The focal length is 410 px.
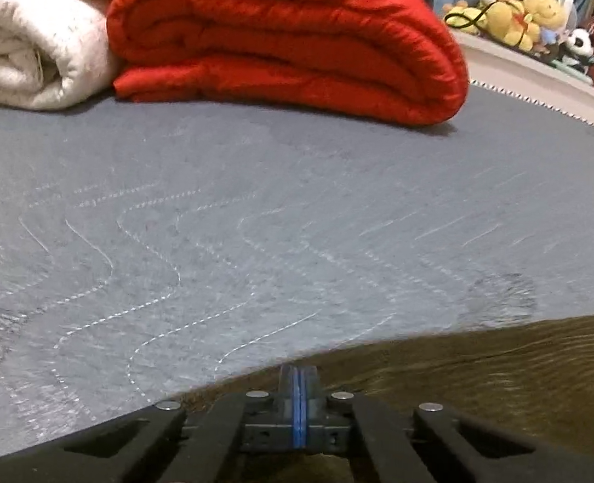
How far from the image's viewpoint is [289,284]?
307 mm

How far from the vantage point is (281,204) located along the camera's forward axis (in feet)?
1.306

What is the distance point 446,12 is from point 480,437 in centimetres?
165.9

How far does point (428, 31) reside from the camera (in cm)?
53.0

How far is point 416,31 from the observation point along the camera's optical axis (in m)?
0.526

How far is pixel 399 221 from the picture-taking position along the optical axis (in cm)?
40.3

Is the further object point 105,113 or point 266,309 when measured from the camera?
point 105,113

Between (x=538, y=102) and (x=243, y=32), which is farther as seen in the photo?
(x=538, y=102)

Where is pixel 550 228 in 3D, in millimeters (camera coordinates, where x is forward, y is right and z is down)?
(453, 323, -24)

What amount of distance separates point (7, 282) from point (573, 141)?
116.4cm

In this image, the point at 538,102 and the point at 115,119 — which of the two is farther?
the point at 538,102

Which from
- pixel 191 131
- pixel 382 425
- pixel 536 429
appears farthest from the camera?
pixel 191 131

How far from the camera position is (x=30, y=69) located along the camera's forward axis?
0.506 meters

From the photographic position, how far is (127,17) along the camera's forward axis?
506 mm

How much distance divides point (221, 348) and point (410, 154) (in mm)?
417

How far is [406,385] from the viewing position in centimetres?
22.2

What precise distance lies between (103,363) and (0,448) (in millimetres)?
87

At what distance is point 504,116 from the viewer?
0.878m

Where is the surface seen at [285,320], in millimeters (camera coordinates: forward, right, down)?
(277, -8, 54)

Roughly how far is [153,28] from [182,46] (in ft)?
0.181

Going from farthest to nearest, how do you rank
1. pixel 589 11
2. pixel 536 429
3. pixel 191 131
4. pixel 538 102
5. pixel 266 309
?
1. pixel 589 11
2. pixel 538 102
3. pixel 191 131
4. pixel 266 309
5. pixel 536 429

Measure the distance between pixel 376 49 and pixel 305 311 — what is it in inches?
17.41

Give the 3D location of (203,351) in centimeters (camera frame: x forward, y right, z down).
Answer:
(24.5, -5.9, 6.8)
